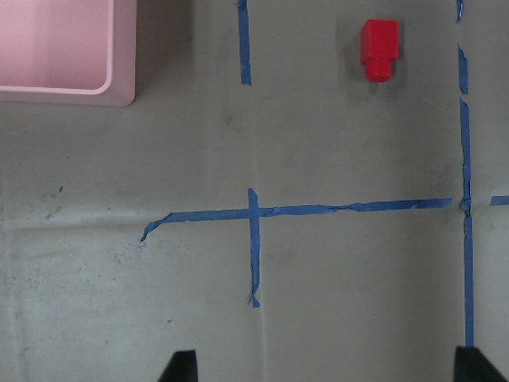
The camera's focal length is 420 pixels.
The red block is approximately 1.5 inches in width.
